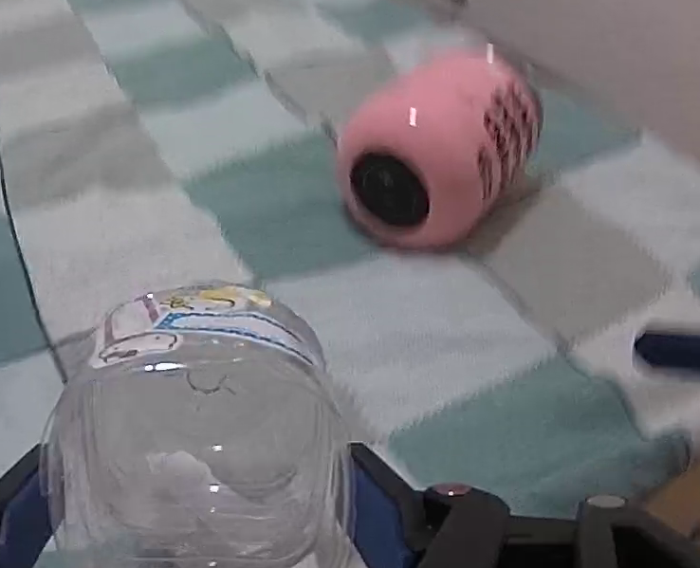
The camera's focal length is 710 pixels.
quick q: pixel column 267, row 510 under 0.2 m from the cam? Yes.
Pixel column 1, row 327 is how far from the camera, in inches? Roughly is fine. Roughly 11 in.
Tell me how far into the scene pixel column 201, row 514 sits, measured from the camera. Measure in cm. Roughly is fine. Roughly 13 cm.
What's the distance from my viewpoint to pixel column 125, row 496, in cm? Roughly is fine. Roughly 13 cm.
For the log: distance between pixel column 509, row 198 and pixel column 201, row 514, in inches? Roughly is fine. Roughly 12 in.
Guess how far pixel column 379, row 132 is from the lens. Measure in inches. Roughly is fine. Roughly 13 in.
